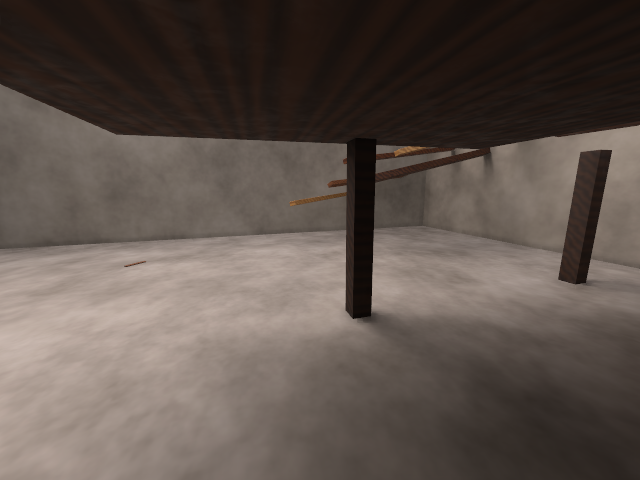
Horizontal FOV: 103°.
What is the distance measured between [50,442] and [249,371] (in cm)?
30.1

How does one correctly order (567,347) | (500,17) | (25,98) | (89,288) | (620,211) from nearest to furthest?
(500,17)
(567,347)
(89,288)
(620,211)
(25,98)

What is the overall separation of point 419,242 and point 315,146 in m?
1.166

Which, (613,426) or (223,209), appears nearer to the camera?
(613,426)

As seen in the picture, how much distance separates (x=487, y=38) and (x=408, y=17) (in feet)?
0.278

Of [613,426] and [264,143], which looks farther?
[264,143]

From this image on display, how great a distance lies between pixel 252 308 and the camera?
0.820 m

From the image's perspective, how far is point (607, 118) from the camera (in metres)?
0.493

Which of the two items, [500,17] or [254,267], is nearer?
[500,17]

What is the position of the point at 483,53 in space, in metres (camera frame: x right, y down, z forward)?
(0.160, -0.183, 0.251)

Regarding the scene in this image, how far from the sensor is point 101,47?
0.233m

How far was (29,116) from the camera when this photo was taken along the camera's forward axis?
1656 millimetres

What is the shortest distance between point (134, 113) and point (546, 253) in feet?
6.361

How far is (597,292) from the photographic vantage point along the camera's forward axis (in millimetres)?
917

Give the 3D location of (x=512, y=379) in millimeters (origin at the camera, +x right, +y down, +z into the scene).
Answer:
(379, 275, 504)

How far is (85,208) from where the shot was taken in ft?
5.989

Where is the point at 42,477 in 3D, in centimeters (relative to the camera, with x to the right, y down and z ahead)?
(-36.8, 31.5, 33.9)

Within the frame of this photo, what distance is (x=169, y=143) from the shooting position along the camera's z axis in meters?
1.893

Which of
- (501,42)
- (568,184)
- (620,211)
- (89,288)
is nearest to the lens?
(501,42)

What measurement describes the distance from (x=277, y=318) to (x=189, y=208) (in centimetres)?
161.5

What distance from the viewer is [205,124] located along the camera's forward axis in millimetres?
505

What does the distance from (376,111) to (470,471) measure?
54.4 cm

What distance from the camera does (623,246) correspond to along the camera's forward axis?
1.224m
